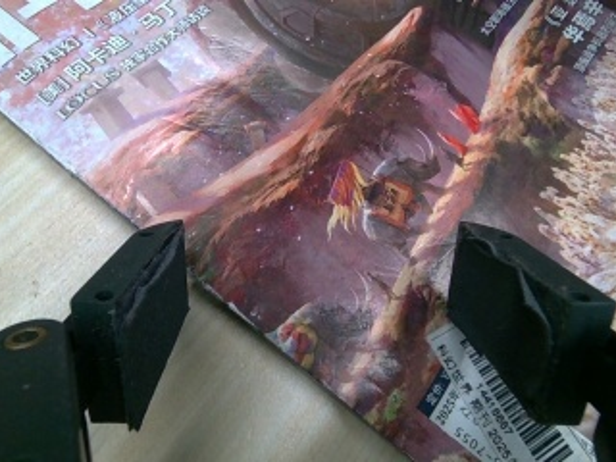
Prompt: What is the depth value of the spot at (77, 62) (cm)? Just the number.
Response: 13.0

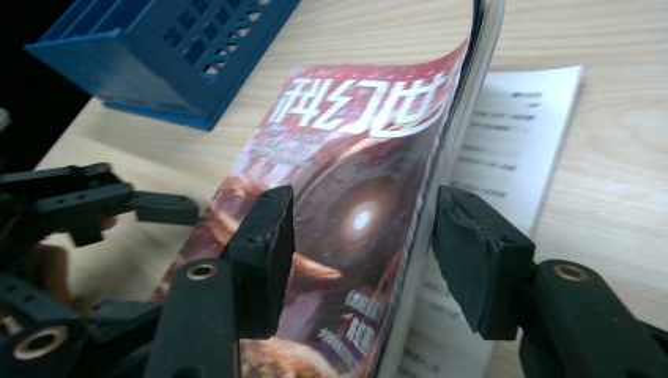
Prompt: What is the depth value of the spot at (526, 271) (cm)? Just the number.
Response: 6.8

